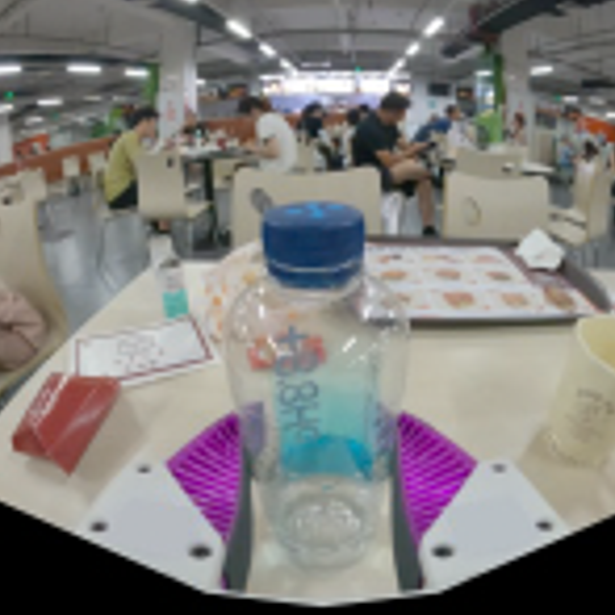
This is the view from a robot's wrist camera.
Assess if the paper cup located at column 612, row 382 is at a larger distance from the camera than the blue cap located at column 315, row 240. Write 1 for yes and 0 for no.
1
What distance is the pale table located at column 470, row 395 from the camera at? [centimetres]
~31.4 cm
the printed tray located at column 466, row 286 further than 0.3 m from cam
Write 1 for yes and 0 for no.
1
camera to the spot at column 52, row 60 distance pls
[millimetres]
~4002 mm
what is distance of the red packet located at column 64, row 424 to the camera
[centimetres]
~24.8 cm
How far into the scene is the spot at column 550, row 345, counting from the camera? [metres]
~0.368 m
